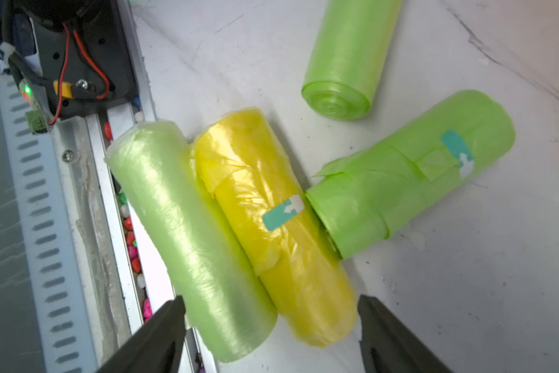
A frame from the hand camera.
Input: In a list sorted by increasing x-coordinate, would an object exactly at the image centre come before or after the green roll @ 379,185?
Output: before
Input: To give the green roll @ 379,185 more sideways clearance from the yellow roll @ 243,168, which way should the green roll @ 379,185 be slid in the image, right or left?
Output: right
